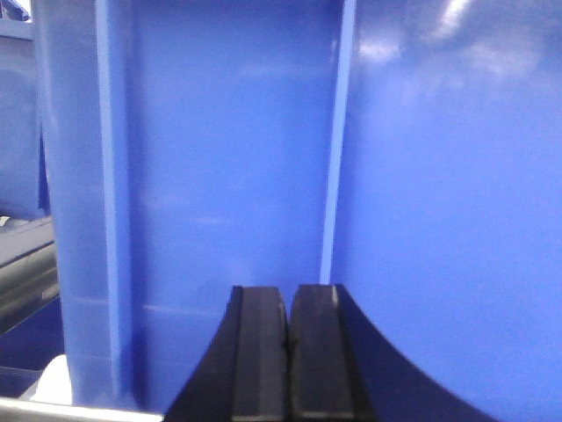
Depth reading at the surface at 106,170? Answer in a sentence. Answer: The depth is 13.4 cm.
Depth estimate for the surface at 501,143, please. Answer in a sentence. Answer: The surface at 501,143 sits about 13.3 cm away.
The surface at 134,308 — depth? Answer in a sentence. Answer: I'd say 15.4 cm.
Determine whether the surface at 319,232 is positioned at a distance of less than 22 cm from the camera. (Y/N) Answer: Y
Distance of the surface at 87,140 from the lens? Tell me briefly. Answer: Somewhere near 14.0 cm.
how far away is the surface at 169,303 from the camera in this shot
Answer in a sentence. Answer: The surface at 169,303 sits about 15.4 cm away.
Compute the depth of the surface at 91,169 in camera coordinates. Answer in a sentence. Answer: The depth is 14.2 cm.
